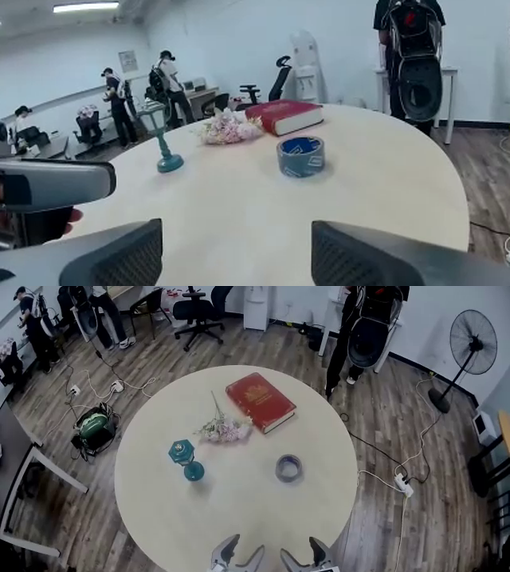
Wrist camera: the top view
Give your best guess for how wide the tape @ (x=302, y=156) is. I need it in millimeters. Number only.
84
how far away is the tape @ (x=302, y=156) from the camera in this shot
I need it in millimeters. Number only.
316
